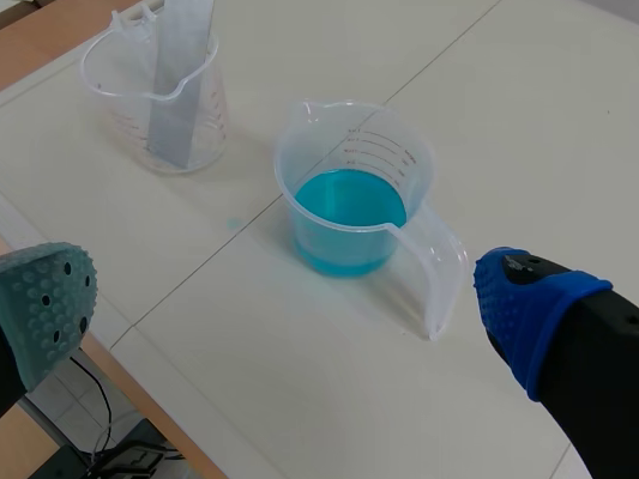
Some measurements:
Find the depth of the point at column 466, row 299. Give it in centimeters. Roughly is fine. 32 centimeters
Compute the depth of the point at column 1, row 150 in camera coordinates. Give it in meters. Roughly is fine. 0.40 meters
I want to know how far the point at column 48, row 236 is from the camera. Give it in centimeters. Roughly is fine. 35 centimeters
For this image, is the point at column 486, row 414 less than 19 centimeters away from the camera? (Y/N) N
